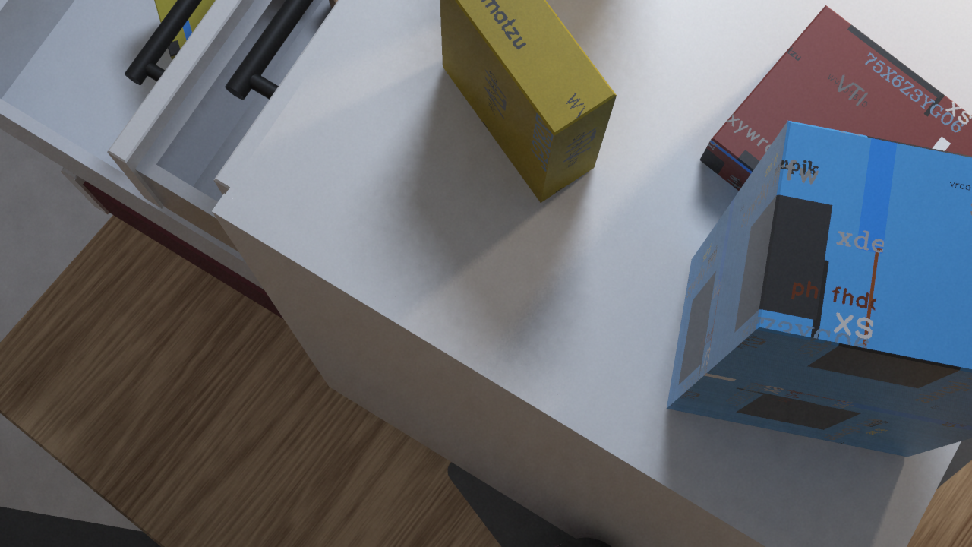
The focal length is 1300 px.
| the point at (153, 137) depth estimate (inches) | 27.2 |
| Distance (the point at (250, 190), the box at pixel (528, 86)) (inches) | 5.7 |
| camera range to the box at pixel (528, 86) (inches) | 18.9 |
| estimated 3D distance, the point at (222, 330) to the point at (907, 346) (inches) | 29.8 |
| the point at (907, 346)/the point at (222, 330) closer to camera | point at (907, 346) |
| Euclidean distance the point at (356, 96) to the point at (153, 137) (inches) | 6.7 |
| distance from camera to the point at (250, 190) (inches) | 22.0 |
